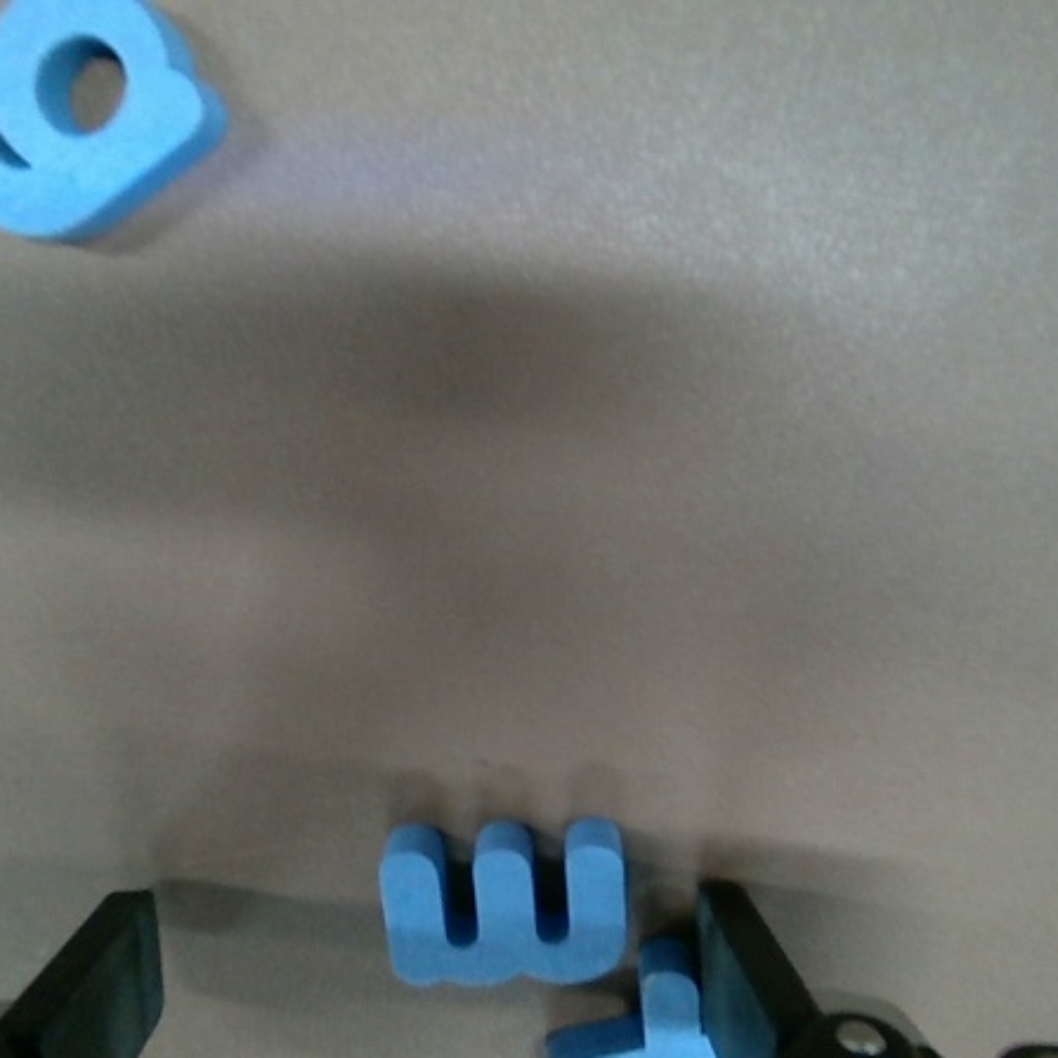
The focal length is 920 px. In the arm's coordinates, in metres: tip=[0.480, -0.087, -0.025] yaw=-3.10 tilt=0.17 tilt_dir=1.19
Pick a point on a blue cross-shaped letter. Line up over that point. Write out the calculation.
Blue cross-shaped letter: at (638, 1049)
Going straight down, the gripper lands at: (429, 903)
Gap right in the picture ≈ 0.036 m
Gap up in the picture ≈ -0.008 m
Picture right, in the arm's axes = (cos(yaw), sin(yaw)) = (cos(-3.10), sin(-3.10)) = (-0.999, -0.042)
Picture up, in the arm's axes = (-sin(yaw), cos(yaw)) = (0.042, -0.999)
Move = gap right × picture right + gap up × picture up = 0.036 × (-0.999, -0.042) + (-0.008) × (0.042, -0.999) = (-0.036, 0.006) m
New position = tip + move = (0.480, -0.087) + (-0.036, 0.006) = (0.444, -0.081) m
Length of the move = √((-0.036)² + 0.006²) = 0.036 m
Lined up to begin with (within 0.02 m)? 0.036 ≥ 0.02, so no
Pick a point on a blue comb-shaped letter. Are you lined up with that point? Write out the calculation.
Blue comb-shaped letter: at (506, 903)
Going straight down, the gripper lands at: (429, 903)
Gap right in the picture ≈ 0.015 m
Gap up in the picture ≈ 0.019 m
Picture right, in the arm's axes = (cos(yaw), sin(yaw)) = (cos(-3.10), sin(-3.10)) = (-0.999, -0.042)
Picture up, in the arm's axes = (-sin(yaw), cos(yaw)) = (0.042, -0.999)
Move = gap right × picture right + gap up × picture up = 0.015 × (-0.999, -0.042) + 0.019 × (0.042, -0.999) = (-0.014, -0.020) m
New position = tip + move = (0.480, -0.087) + (-0.014, -0.020) = (0.466, -0.107) m
Length of the move = √((-0.014)² + (-0.020)²) = 0.024 m
Lined up (within 0.02 m)? 0.024 ≥ 0.02, so no
